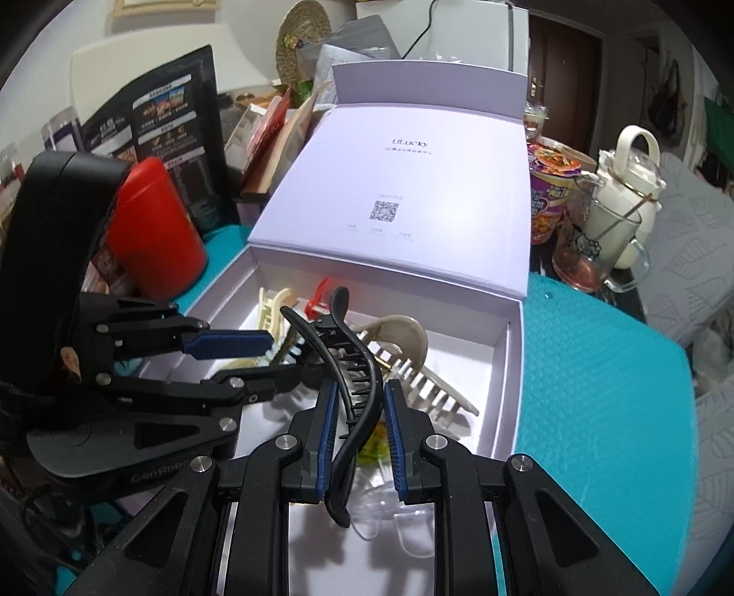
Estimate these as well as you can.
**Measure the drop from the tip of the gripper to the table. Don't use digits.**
six centimetres

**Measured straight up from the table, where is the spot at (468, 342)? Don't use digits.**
zero centimetres

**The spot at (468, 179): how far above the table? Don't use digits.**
eight centimetres

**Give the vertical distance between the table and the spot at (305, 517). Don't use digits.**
zero centimetres

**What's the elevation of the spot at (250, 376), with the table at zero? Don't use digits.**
six centimetres

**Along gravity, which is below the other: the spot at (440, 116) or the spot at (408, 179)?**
the spot at (408, 179)

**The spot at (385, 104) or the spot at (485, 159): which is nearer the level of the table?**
the spot at (485, 159)

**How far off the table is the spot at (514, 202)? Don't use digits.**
eight centimetres

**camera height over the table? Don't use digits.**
eighteen centimetres

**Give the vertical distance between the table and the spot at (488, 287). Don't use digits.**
five centimetres

